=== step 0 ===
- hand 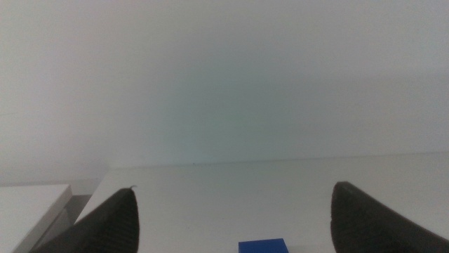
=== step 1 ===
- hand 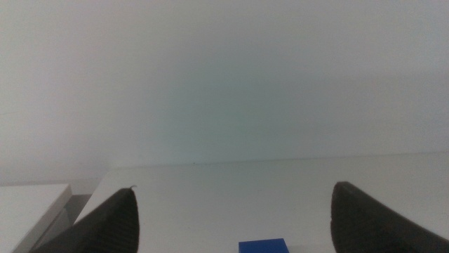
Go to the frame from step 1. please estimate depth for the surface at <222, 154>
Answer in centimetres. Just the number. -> 65
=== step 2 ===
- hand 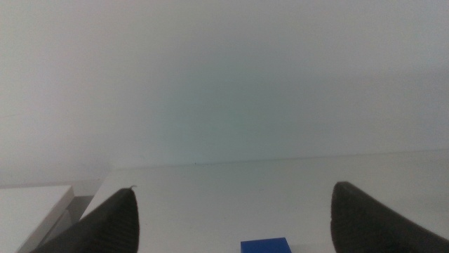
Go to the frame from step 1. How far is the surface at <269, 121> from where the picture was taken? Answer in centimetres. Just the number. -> 63
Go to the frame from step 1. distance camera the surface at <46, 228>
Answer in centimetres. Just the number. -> 49
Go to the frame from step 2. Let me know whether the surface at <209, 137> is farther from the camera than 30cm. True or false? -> True.
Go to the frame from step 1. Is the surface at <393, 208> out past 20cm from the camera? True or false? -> True.
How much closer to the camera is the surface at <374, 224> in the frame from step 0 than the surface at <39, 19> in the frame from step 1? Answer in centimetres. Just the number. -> 46
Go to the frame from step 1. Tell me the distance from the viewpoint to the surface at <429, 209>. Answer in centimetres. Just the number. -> 49
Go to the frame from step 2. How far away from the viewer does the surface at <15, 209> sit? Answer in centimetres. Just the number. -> 52
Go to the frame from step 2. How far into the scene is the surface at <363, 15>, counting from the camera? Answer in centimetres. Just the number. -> 57
